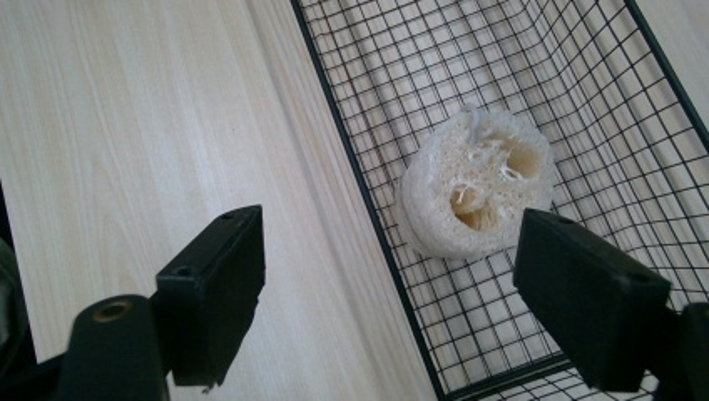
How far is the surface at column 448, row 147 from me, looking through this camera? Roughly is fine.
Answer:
6 inches
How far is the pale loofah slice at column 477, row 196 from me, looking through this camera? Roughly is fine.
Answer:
6 inches
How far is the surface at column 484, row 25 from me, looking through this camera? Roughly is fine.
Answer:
10 inches
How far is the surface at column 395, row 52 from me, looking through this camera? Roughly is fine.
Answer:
10 inches
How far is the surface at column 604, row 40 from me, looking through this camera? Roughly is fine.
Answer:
10 inches
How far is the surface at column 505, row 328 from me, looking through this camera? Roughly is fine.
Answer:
9 inches
